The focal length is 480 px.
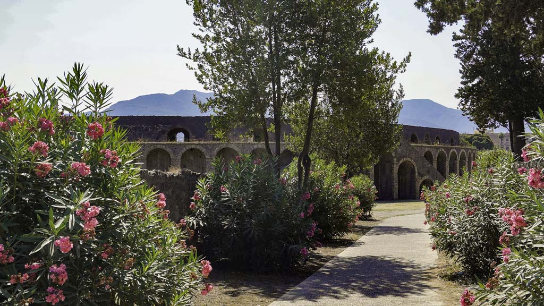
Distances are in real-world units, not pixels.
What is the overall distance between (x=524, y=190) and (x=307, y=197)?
512 cm

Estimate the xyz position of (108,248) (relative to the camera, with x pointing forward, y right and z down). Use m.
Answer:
(3.76, -1.29, 0.75)

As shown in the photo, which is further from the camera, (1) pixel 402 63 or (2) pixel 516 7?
(1) pixel 402 63

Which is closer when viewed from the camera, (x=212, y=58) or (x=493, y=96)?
(x=212, y=58)

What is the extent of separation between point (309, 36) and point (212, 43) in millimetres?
2699

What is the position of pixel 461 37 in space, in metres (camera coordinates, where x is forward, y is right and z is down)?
(28.05, 11.12, -6.74)

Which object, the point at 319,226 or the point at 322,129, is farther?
the point at 322,129

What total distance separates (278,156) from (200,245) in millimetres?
3316

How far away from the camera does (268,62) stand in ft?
39.7

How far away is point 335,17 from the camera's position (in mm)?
12547

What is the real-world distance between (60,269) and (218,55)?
33.5 feet

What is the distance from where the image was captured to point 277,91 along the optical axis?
12.5 metres

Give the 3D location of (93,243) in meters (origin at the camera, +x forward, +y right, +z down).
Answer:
(3.73, -1.39, 0.71)

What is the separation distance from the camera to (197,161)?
38.9 meters

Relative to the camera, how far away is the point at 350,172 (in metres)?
22.2

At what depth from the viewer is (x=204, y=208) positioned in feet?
28.3

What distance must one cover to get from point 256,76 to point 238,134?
28081 mm

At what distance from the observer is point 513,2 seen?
42.5 ft

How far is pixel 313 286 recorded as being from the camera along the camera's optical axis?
24.1 ft

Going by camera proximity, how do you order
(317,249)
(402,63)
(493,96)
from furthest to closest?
(493,96)
(402,63)
(317,249)

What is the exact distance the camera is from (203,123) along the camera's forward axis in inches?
1686

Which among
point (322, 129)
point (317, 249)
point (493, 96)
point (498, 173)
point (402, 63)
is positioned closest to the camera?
point (498, 173)

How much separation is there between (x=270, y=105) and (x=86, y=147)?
8897 mm
